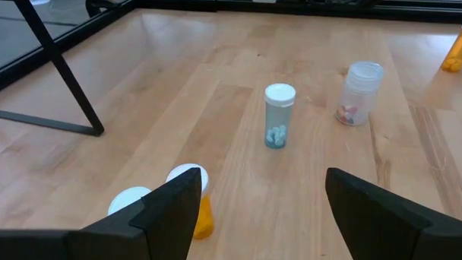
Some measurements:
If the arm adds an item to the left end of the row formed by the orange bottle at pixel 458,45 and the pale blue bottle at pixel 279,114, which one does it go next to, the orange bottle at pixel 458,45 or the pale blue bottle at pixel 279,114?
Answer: the pale blue bottle
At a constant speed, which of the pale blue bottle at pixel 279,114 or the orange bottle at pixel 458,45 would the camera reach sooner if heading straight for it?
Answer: the pale blue bottle
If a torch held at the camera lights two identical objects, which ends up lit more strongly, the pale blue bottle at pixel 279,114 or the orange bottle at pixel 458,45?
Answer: the pale blue bottle
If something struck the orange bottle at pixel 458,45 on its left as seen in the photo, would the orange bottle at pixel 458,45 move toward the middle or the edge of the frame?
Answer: the edge
